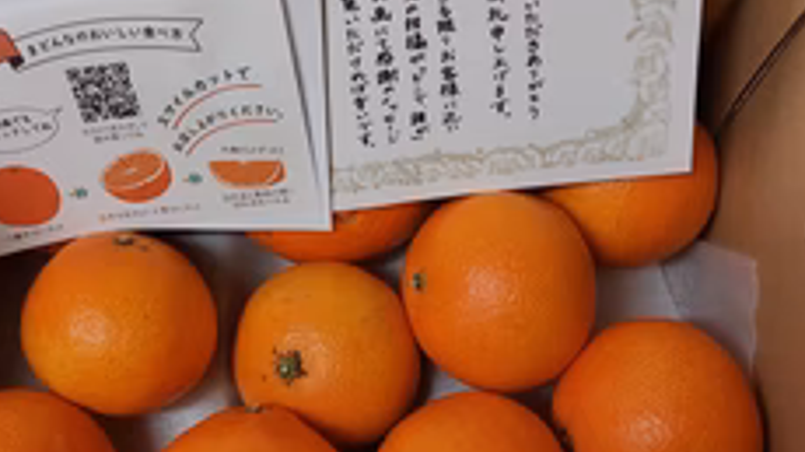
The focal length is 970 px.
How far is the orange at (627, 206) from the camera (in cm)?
42.5
